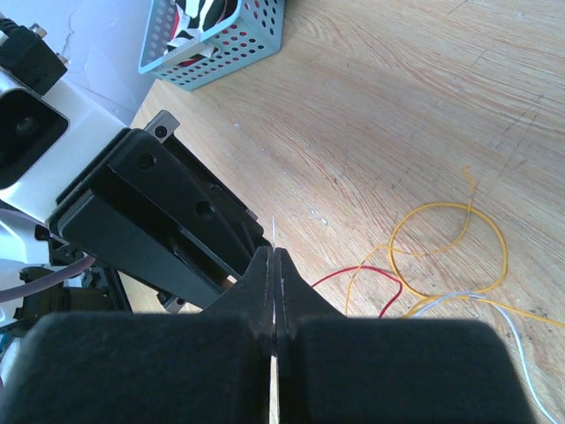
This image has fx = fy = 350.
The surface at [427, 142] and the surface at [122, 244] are 9.7 inches apart.
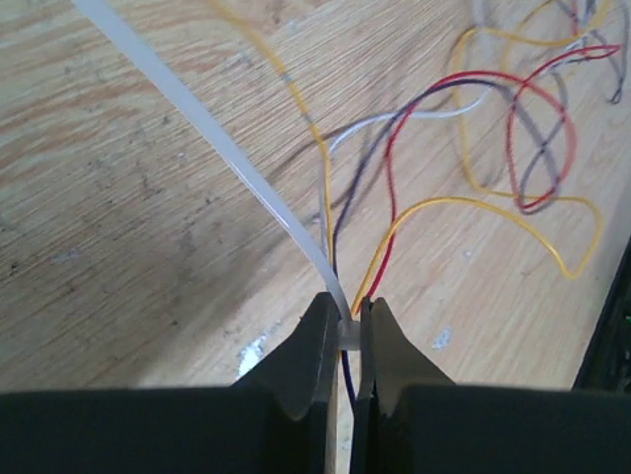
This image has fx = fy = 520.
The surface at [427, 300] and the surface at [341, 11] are 5.1 inches apart.
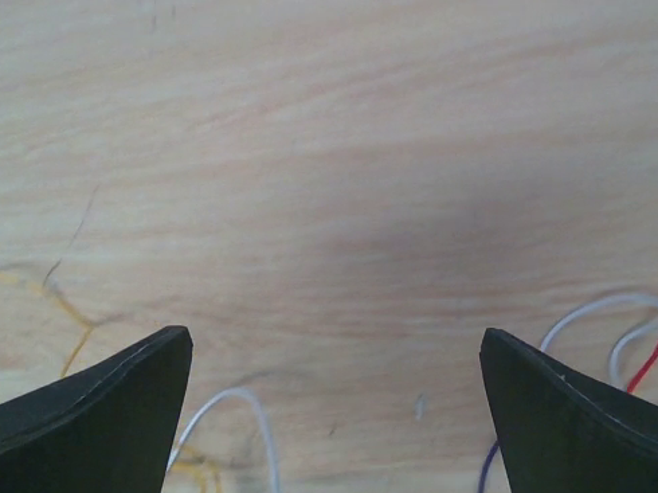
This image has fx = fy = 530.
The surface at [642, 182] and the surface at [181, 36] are 10.2 inches apart.
